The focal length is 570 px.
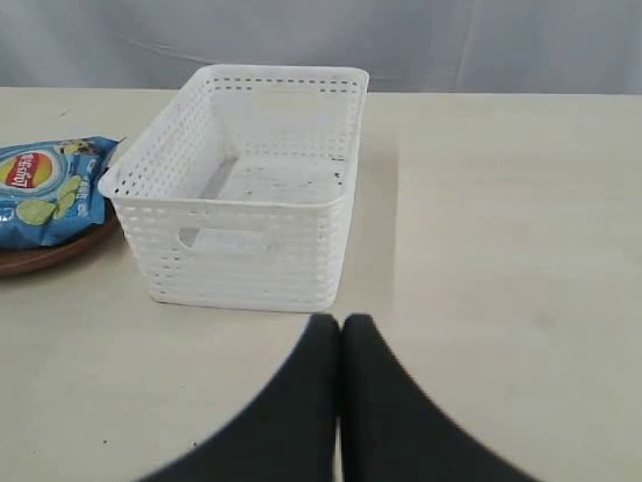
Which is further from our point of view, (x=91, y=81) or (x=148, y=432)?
(x=91, y=81)

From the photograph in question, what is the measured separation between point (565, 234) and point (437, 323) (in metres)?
0.147

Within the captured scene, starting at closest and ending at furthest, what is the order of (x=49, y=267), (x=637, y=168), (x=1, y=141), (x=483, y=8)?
(x=49, y=267)
(x=637, y=168)
(x=1, y=141)
(x=483, y=8)

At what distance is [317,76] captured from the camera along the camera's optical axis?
505 millimetres

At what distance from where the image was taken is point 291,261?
0.343m

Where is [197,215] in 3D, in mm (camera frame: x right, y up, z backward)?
(-71, 15, -329)

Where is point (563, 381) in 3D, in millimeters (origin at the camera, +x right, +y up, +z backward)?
(137, -79, -330)

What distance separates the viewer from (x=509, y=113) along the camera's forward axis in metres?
0.615

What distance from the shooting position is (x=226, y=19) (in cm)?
103.7

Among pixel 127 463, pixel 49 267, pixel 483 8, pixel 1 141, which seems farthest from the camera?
pixel 483 8

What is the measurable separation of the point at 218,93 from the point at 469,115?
0.271 meters

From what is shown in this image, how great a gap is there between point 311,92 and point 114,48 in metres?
0.721

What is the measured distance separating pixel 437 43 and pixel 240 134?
63.9 cm

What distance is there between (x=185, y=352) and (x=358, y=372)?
27.9 centimetres

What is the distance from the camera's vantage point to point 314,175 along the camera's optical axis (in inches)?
20.32

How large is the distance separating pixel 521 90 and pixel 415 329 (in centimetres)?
84.7

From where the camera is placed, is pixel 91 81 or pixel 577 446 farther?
pixel 91 81

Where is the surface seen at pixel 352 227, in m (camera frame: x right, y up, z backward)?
(0.025, 0.011, -0.453)

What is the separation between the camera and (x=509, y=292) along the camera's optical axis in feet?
1.277

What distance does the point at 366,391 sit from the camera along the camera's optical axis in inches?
3.38

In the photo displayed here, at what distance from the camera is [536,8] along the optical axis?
0.976 m

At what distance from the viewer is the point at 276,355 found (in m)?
0.349
